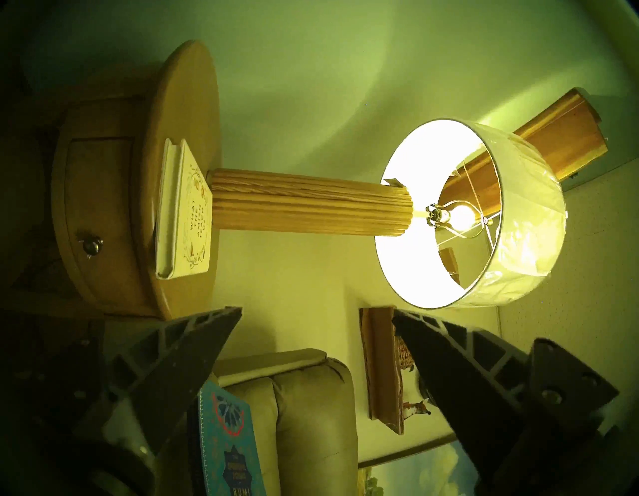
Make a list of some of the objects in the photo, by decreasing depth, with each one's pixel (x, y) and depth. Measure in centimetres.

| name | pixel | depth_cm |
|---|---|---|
| wooden wall shelf | [380, 343] | 123.3 |
| table lamp | [525, 232] | 38.9 |
| white book | [183, 229] | 23.3 |

